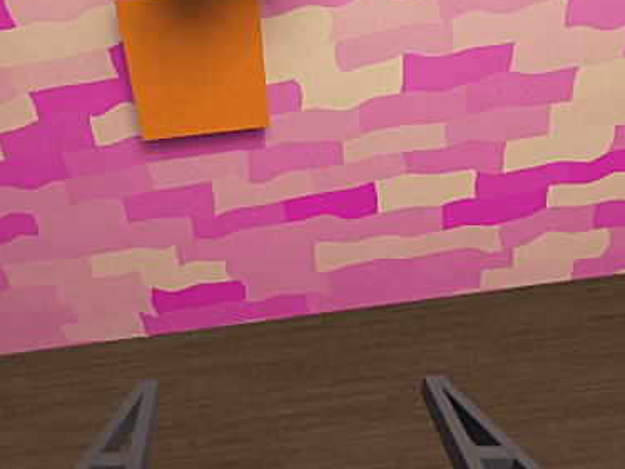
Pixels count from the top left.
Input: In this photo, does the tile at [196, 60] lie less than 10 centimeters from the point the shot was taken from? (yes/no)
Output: no
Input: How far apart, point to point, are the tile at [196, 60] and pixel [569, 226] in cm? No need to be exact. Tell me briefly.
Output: Taking depth into account, the tile at [196, 60] and pixel [569, 226] are 25 centimeters apart.
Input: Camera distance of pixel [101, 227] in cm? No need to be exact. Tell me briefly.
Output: The distance between the lens and pixel [101, 227] is 30 centimeters.
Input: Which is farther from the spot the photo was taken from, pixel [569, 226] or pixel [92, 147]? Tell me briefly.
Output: Between pixel [569, 226] and pixel [92, 147], the greater distance from the camera belongs to pixel [569, 226].
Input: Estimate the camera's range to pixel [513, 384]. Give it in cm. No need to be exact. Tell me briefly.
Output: The distance between the lens and pixel [513, 384] is 163 centimeters.
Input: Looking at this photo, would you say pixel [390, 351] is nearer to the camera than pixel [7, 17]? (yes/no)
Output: no
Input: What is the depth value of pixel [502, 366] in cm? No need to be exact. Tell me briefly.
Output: Pixel [502, 366] has a depth from the camera of 159 centimeters.
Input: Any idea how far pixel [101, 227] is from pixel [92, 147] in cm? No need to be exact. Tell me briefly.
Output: Pixel [101, 227] and pixel [92, 147] sit about 5 centimeters from each other.
